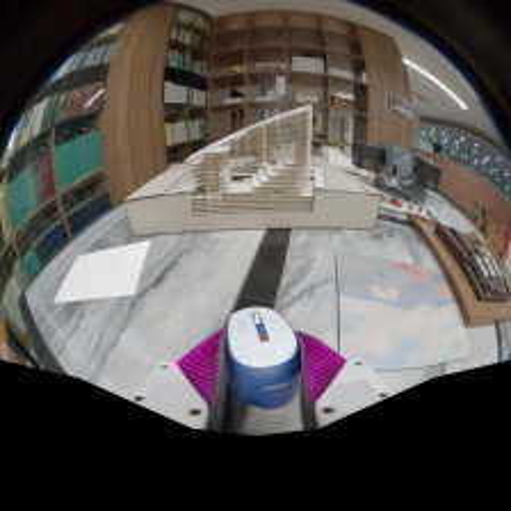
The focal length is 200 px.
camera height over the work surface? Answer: The camera is at 0.189 m.
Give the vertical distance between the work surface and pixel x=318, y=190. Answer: Its height is 0.084 m.
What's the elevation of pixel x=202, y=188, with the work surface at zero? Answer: Its height is 0.087 m.
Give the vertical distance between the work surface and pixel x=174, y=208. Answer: Its height is 0.055 m.
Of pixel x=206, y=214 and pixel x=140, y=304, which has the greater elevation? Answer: Pixel x=206, y=214 is higher.
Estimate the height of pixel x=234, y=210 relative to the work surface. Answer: It's 0.043 m up.
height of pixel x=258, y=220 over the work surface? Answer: Its height is 0.021 m.
